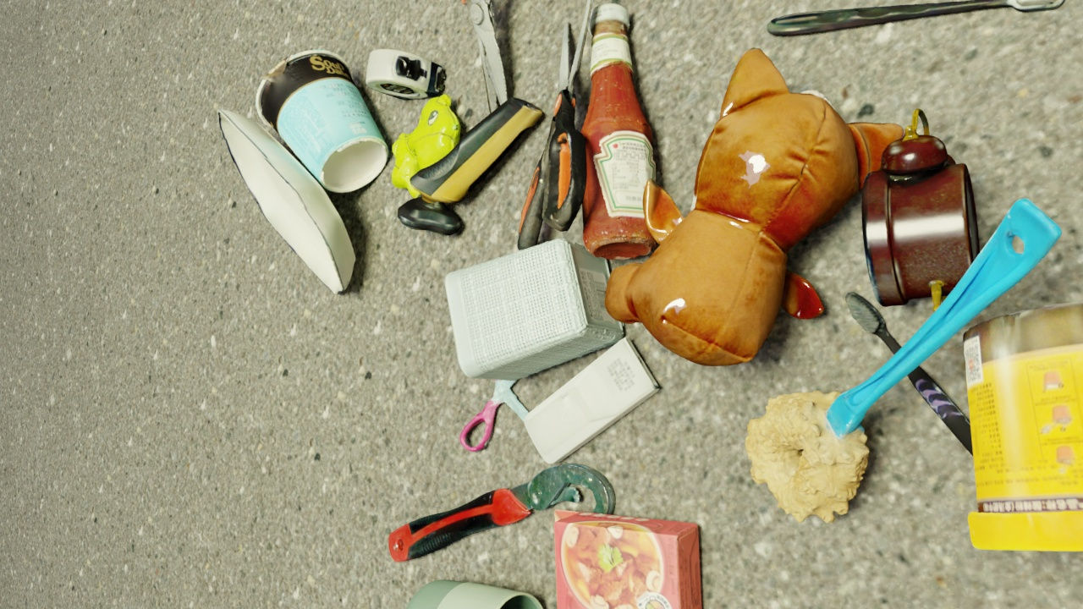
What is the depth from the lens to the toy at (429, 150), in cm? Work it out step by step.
Edge pixels: (451, 100), (392, 183)
True size across the line of sight ≈ 10.1 cm
Size in the image = sqrt((451 - 392)^2 + (183 - 100)^2) = 102 px
Focal length ≈ 780 px
Distance from the camera = focal length * true size / size in the image = 780 * 10.1 / 102 = 77.2 cm
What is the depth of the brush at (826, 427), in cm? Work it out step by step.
Edge pixels: (1048, 216), (772, 493)
True size across the line of sight ≈ 22.3 cm
Size in the image = sqrt((1048 - 772)^2 + (493 - 216)^2) = 391 px
Distance from the camera = focal length * true size / size in the image = 780 * 22.3 / 391 = 44.5 cm
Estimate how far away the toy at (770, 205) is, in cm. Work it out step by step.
Edge pixels: (818, 94), (673, 353)
True size across the line of sight ≈ 19.8 cm
Size in the image = sqrt((818 - 673)^2 + (353 - 94)^2) = 297 px
Distance from the camera = focal length * true size / size in the image = 780 * 19.8 / 297 = 52.0 cm
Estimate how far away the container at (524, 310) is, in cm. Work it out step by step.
Edge pixels: (450, 321), (609, 269)
True size across the line of sight ≈ 13.5 cm
Size in the image = sqrt((609 - 450)^2 + (321 - 269)^2) = 167 px
Distance from the camera = focal length * true size / size in the image = 780 * 13.5 / 167 = 63.1 cm
